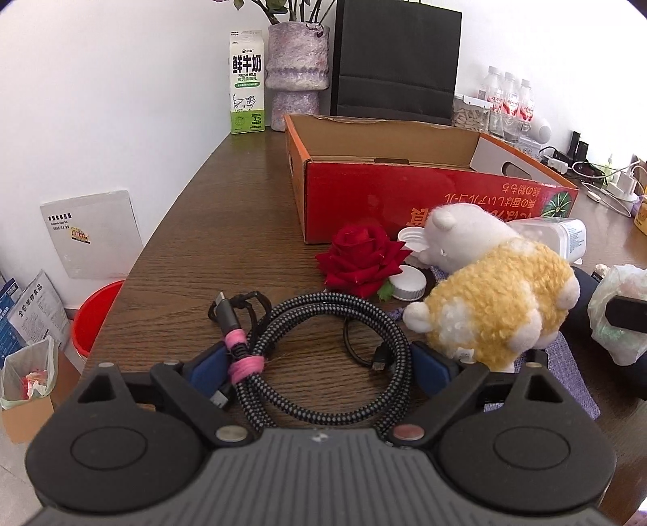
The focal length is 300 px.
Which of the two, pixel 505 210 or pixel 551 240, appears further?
pixel 505 210

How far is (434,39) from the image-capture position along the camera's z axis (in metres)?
0.46

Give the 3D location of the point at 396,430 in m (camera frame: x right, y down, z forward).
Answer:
(0.017, 0.036, 0.061)

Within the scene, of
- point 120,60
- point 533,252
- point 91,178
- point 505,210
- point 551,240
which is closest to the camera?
point 533,252

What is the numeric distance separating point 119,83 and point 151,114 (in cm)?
14.1

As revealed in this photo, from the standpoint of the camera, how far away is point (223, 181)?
36.3cm

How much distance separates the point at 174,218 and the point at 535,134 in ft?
2.94

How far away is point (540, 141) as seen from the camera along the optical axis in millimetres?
636

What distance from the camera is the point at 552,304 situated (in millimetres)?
121

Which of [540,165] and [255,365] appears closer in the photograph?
[255,365]

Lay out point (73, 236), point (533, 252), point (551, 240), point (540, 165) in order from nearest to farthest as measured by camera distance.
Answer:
1. point (533, 252)
2. point (551, 240)
3. point (540, 165)
4. point (73, 236)

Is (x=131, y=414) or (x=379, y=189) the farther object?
(x=379, y=189)

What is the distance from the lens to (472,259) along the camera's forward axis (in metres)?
0.16

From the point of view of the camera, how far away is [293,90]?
20.48 inches

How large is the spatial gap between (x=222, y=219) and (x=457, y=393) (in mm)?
264

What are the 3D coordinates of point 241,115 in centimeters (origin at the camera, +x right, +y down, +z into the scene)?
(-16.7, -32.5, 55.7)

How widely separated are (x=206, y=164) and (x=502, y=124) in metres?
0.64

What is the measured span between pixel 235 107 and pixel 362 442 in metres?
0.64

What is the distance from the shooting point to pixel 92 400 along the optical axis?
66 millimetres

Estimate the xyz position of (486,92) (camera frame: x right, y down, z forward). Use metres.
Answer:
(0.416, -0.448, 0.578)

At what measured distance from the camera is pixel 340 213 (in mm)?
232

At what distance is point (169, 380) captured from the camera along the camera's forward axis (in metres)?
0.08

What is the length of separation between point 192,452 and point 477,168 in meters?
0.54
